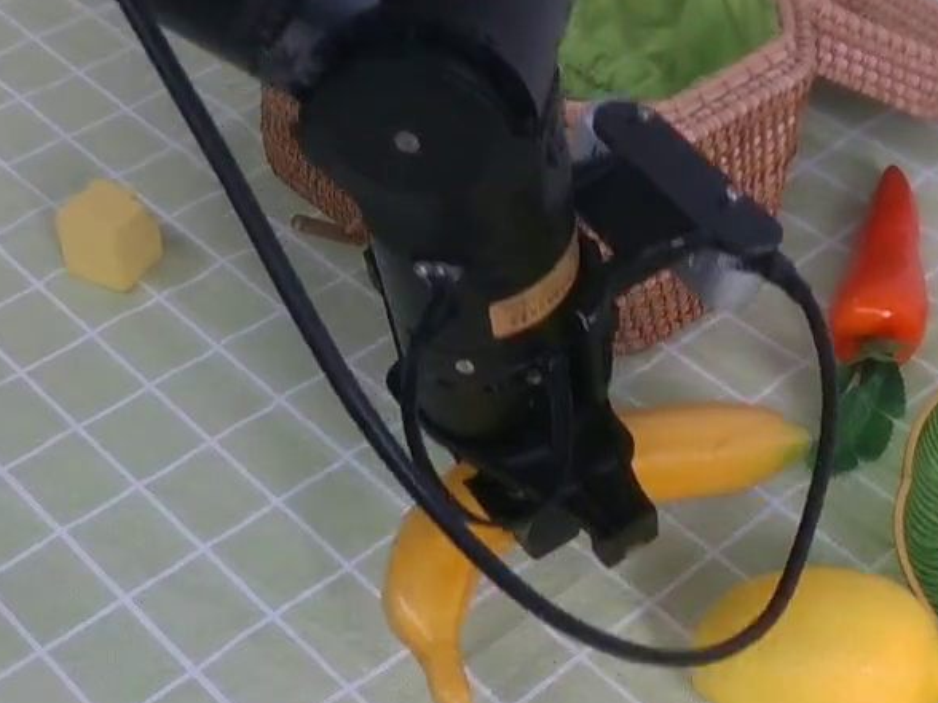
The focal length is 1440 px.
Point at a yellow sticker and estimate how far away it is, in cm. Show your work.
Position in the image: (530, 306)
Opposite edges: (493, 335), (578, 260)
Apparent span = √((578 - 493)² + (335 - 260)²) = 113 px
Real span ≈ 3.1 cm
Distance from the camera = focal length · real span / apparent span = 1440 · 3.1 / 113 = 39.5 cm
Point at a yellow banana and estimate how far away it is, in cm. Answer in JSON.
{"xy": [713, 450], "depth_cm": 52.7}
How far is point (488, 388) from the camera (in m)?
0.425
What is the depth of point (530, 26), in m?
0.332
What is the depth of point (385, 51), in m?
0.315
